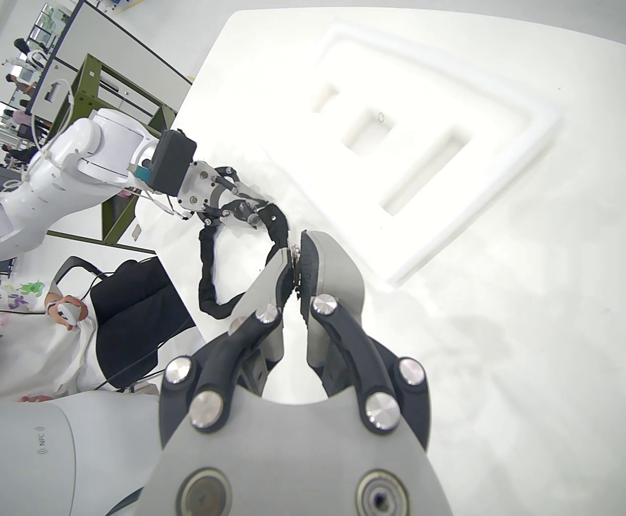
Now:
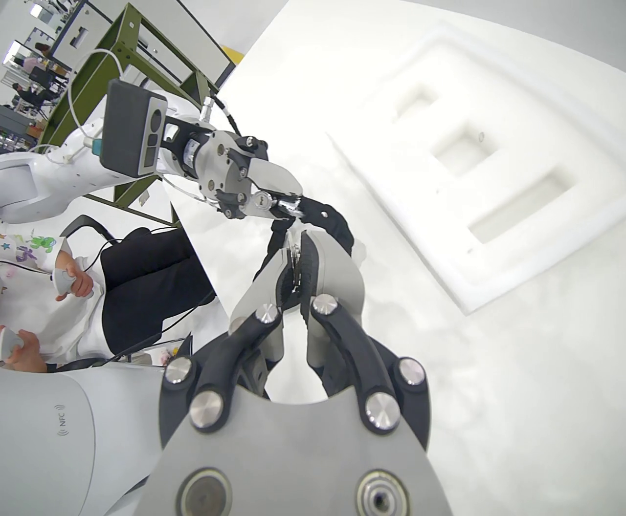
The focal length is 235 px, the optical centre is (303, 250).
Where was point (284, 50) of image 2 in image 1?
[223, 73]
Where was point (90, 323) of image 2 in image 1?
[86, 358]
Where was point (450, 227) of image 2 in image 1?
[364, 207]
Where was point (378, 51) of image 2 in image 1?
[298, 58]
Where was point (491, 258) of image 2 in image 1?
[402, 229]
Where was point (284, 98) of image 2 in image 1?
[226, 117]
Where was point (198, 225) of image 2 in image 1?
[166, 248]
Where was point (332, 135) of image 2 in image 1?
[259, 142]
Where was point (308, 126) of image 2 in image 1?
[247, 139]
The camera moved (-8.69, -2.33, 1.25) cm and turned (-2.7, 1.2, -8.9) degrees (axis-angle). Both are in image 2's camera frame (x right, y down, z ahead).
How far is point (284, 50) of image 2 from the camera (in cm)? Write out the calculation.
Same point in image 1: (223, 73)
Lens distortion: too large to triangulate
Depth by eye ~ 47.7 cm
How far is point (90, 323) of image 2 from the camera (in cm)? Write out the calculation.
Same point in image 1: (86, 358)
Lens distortion: too large to triangulate
Depth by eye ~ 64.7 cm
